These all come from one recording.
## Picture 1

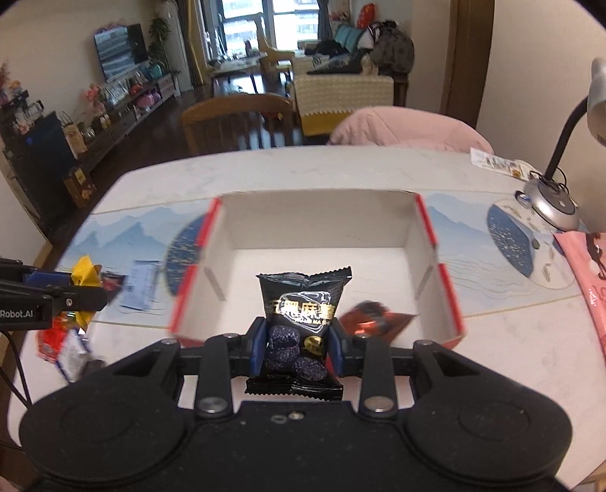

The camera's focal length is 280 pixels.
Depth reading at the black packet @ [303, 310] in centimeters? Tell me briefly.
I'd say 13.7 cm.
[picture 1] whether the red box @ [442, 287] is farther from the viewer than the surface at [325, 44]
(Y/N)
N
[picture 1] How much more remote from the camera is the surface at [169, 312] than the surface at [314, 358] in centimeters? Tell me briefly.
25.7 cm more distance.
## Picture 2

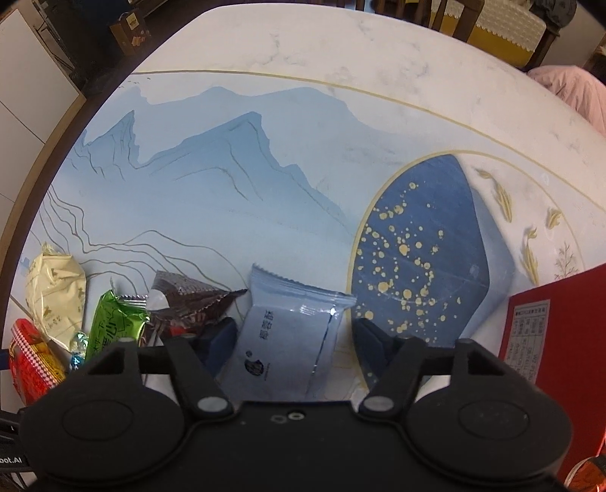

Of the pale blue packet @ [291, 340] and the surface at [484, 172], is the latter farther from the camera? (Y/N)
Y
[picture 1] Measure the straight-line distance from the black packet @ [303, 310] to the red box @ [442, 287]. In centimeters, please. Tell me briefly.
Straight line: 19.5 cm.
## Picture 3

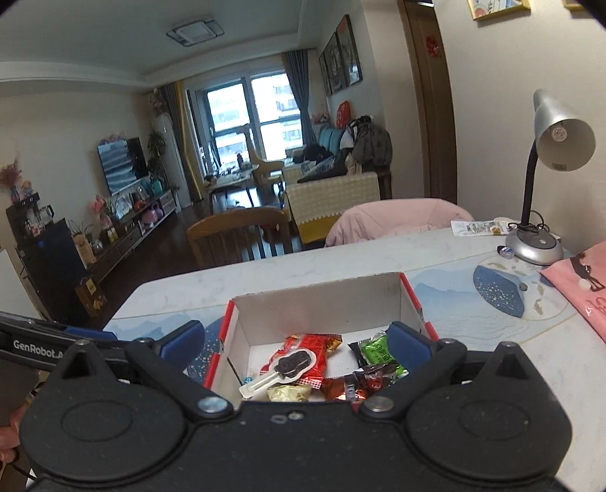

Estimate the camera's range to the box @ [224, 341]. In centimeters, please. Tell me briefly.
36.9 cm.
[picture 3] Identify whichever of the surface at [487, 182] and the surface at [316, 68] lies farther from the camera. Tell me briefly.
My answer is the surface at [316, 68].
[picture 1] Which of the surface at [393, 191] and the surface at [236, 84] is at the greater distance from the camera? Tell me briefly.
The surface at [236, 84] is deeper.
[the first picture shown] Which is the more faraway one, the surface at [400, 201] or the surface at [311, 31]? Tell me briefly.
The farther one is the surface at [311, 31].
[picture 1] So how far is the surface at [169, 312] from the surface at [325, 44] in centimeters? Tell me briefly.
My estimate is 377.5 cm.
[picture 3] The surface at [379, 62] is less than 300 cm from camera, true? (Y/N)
Y
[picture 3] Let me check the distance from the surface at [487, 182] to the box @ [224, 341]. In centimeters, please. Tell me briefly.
roughly 111.1 cm
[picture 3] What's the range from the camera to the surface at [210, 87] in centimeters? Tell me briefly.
It's about 427.6 cm away.
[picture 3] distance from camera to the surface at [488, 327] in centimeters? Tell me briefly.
I'd estimate 40.2 cm.
